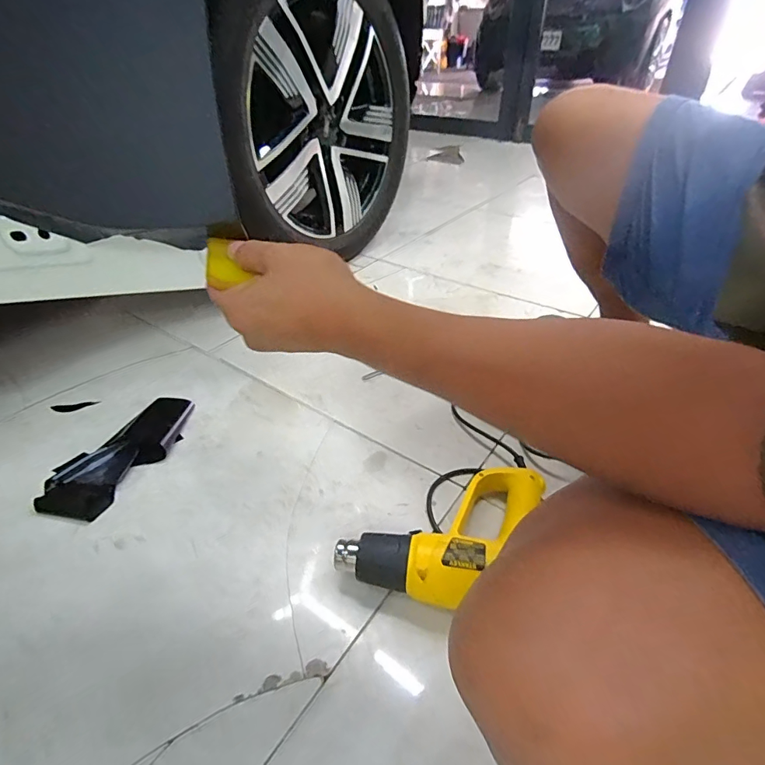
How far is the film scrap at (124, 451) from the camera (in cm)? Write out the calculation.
Endpoints: (51, 515), (184, 399)
True span ~ 27.6 cm
Span in pixels = sqrt((184 - 51)**2 + (515 - 399)**2) = 176 px
Focal length ~ 440 px
Distance = focal length * true span / span in pixels = 440 * 27.6 / 176 = 69.0 cm
